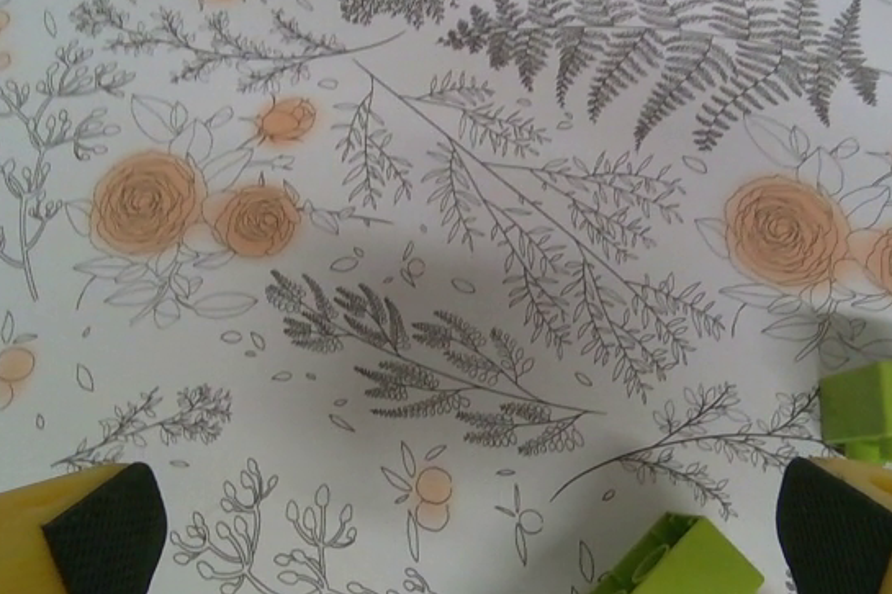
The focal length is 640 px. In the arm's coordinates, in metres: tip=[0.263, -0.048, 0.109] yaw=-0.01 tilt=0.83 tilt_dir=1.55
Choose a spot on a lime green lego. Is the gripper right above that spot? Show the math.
Lime green lego: at (684, 585)
Spot straight below the gripper: (465, 499)
Offset right in the image ≈ 0.050 m
Offset up in the image ≈ -0.019 m
Image right, in the arm's axes = (cos(yaw), sin(yaw)) = (cos(-0.01), sin(-0.01)) = (1.000, -0.010)
Image up, in the arm's axes = (-sin(yaw), cos(yaw)) = (0.010, 1.000)
Move = offset right × image right + offset up × image up = 0.050 × (1.000, -0.010) + (-0.019) × (0.010, 1.000) = (0.050, -0.019) m
New position = tip + move = (0.263, -0.048) + (0.050, -0.019) = (0.313, -0.067) m
Length of the move = √(0.050² + (-0.019)²) = 0.053 m
Lined up (within 0.02 m)? 0.053 ≥ 0.02, so no
